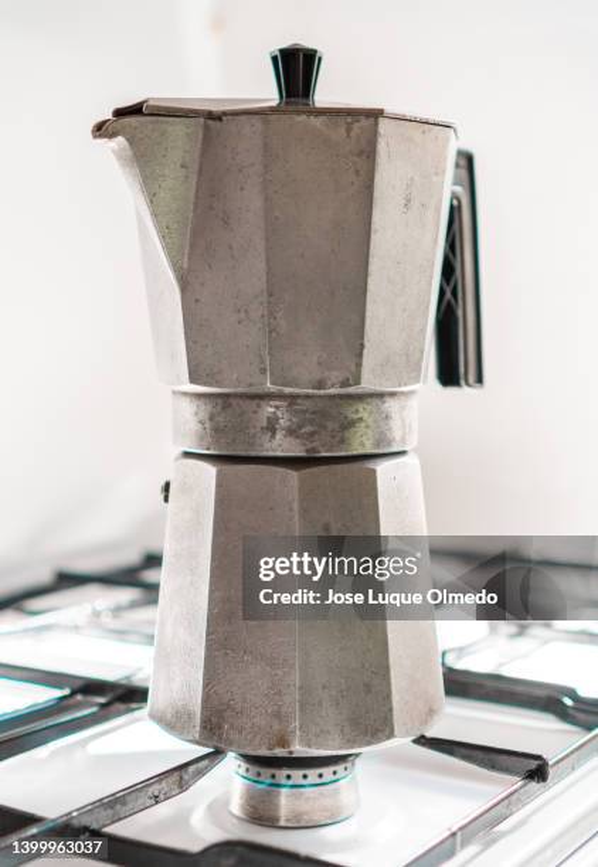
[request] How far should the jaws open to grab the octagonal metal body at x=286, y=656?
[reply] 4.0 in
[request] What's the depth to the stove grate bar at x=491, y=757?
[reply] 27.0 in
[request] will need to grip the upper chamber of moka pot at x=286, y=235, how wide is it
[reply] 5.1 in
